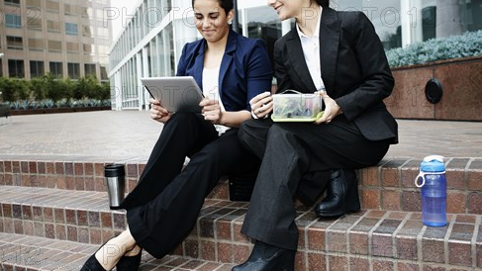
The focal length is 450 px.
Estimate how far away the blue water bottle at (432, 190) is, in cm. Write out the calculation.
Edge pixels: (430, 155), (431, 226)
True span ≈ 30.5 cm
Apparent span = √((431 − 430)² + (226 − 155)²) = 71 px
Depth = focal length × true span ÷ apparent span = 450 × 30.5 ÷ 71 = 193.3 cm
